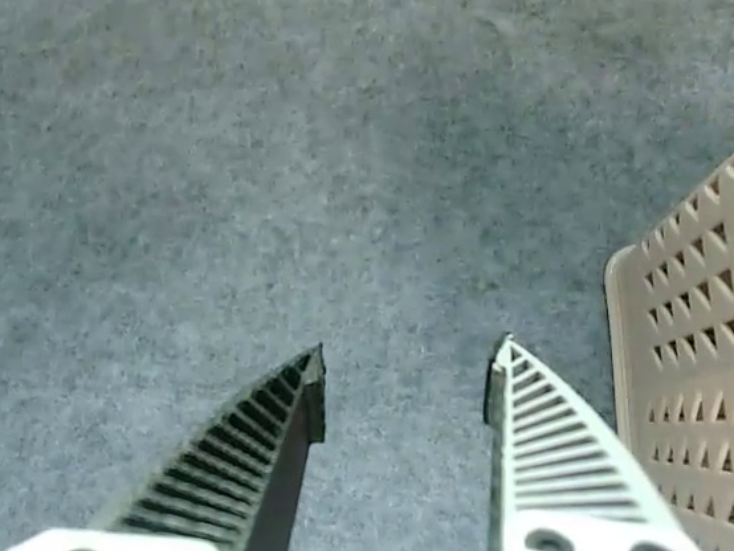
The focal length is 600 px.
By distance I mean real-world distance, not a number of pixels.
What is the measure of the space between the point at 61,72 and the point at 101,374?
18.6 centimetres

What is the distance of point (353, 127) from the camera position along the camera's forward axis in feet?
1.093

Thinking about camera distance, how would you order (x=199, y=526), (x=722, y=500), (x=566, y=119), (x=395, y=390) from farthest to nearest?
(x=566, y=119) → (x=395, y=390) → (x=722, y=500) → (x=199, y=526)

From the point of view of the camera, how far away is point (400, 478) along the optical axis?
28.5cm

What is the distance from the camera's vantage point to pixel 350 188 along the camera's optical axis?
1.063 feet

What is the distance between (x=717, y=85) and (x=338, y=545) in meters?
0.305

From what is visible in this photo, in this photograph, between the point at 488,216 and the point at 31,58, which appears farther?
the point at 31,58

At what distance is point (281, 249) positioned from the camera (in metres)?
0.319

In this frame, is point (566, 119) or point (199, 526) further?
point (566, 119)

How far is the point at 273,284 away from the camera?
314 mm

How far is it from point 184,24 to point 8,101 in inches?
4.53

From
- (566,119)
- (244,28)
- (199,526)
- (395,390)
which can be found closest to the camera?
(199,526)

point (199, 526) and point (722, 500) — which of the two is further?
point (722, 500)

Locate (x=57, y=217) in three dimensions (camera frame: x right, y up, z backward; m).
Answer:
(-0.174, 0.032, -0.334)

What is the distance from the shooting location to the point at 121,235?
329 mm

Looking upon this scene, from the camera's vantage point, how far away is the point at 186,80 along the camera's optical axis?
1.146ft

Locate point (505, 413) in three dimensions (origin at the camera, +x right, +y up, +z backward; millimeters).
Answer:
(24, -24, -106)

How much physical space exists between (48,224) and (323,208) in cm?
15.6

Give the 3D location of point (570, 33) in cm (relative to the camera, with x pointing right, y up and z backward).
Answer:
(11.3, 13.5, -33.7)

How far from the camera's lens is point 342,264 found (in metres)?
0.314

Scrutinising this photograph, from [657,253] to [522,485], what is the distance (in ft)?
0.621

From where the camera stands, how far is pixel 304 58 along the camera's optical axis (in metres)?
0.346

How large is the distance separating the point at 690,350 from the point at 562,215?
11.2cm
